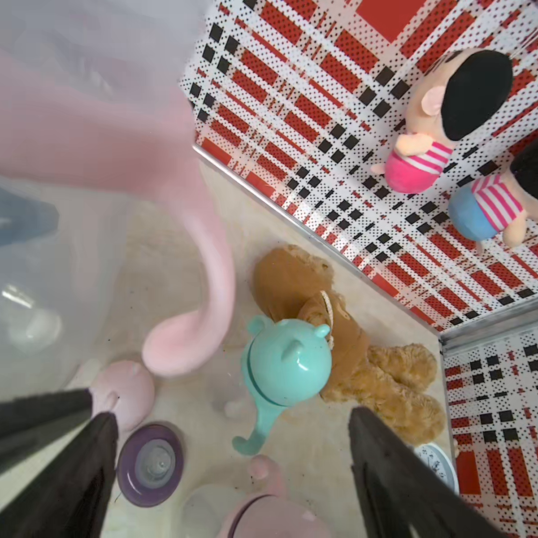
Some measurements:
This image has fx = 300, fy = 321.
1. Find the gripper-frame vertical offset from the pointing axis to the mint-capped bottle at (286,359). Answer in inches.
The up/down move of the end effector in its own frame that lines it up with the mint-capped bottle at (286,359) is 3.5 in down.
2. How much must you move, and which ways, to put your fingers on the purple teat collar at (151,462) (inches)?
That's 3.1 in left, 8.4 in down and 4.9 in forward.
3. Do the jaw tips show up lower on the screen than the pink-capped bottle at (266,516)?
No.
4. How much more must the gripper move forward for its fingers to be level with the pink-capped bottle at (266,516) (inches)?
About 2.3 in along the axis.
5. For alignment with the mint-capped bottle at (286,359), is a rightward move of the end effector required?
yes
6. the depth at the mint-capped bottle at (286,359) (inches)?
Maybe 9.9 in.
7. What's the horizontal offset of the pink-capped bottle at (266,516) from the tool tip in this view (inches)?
Should be 1.0 in right.
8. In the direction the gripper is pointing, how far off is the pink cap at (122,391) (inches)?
5.9 in forward.
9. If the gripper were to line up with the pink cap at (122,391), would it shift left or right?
Left, I think.
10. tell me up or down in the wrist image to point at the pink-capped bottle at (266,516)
Down, as the camera sees it.
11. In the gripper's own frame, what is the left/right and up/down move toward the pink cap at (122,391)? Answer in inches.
In the tool frame, pointing the fingers straight at the pink cap at (122,391) calls for a shift of 4.2 in left and 5.9 in down.
